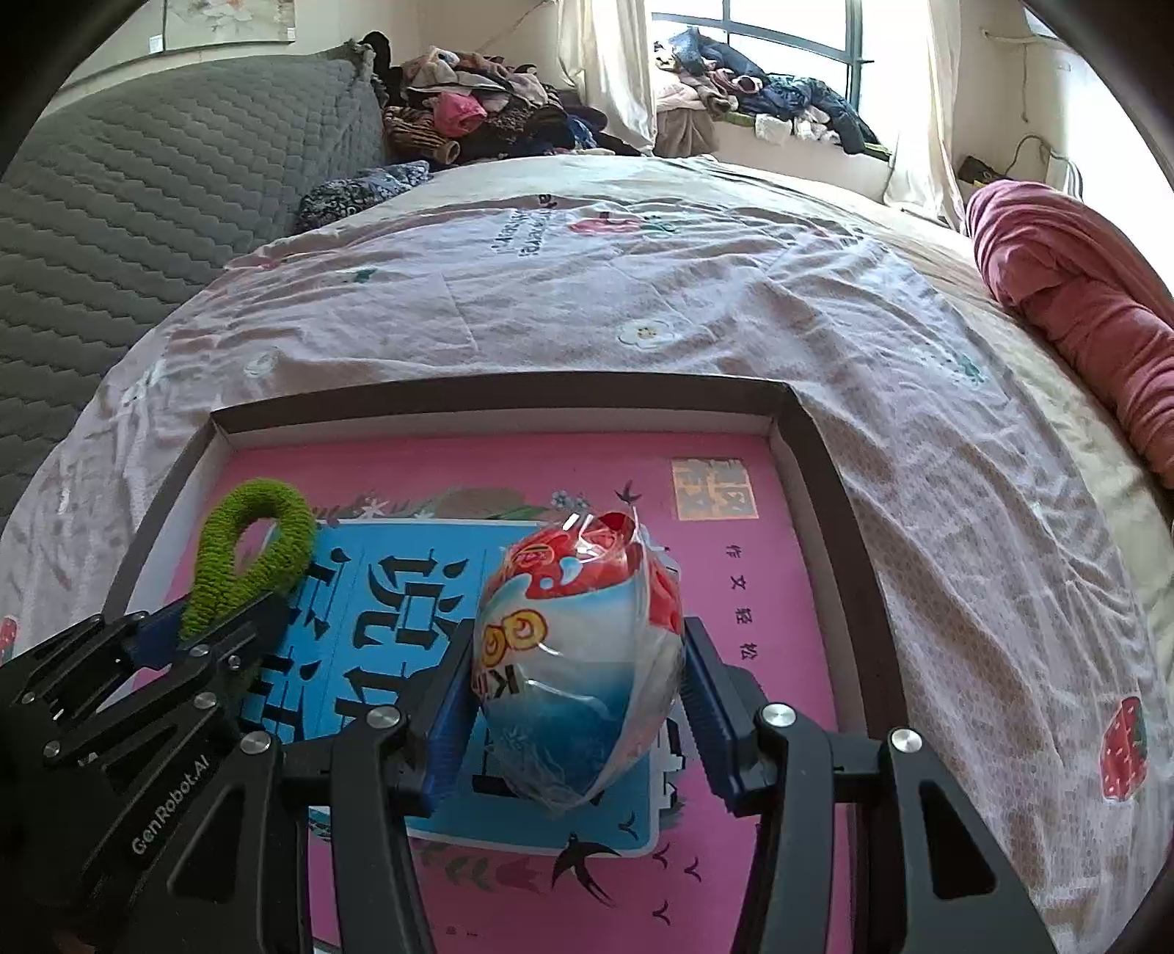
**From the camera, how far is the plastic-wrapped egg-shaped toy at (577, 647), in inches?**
3.2 in

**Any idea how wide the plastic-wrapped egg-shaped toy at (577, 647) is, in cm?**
4.5 cm

